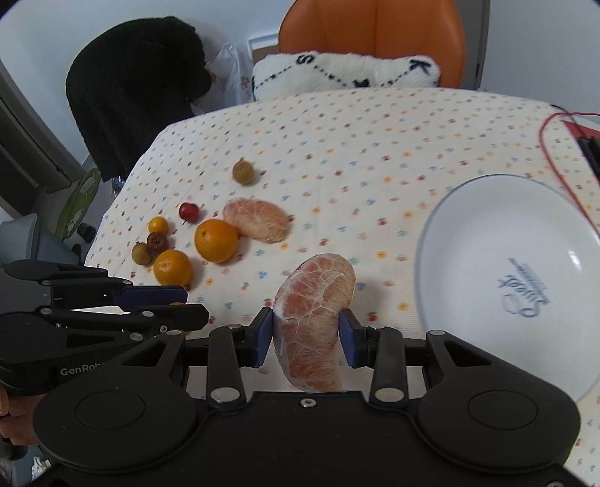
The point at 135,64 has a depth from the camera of 688 millimeters.
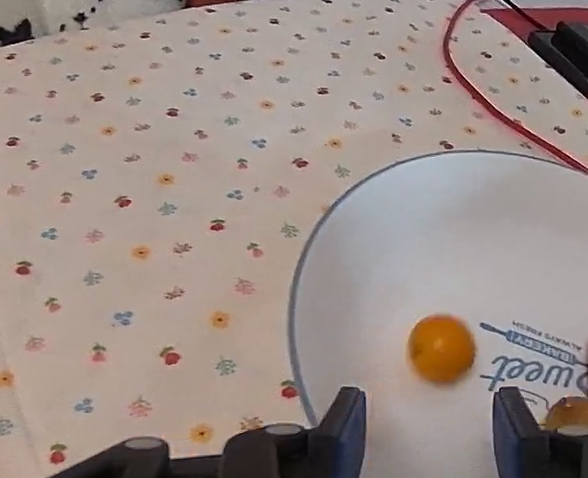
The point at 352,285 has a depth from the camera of 238 millimeters.
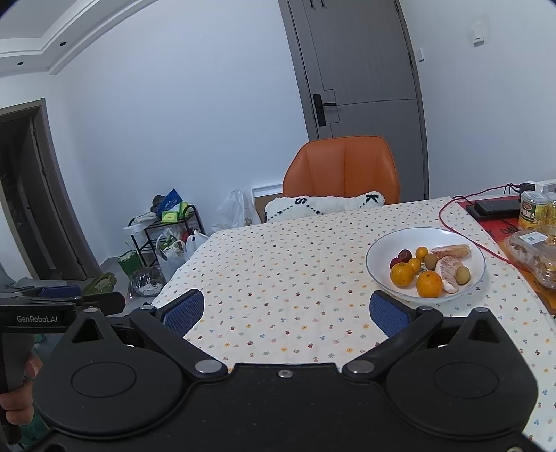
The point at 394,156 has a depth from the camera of 1745 millimeters.
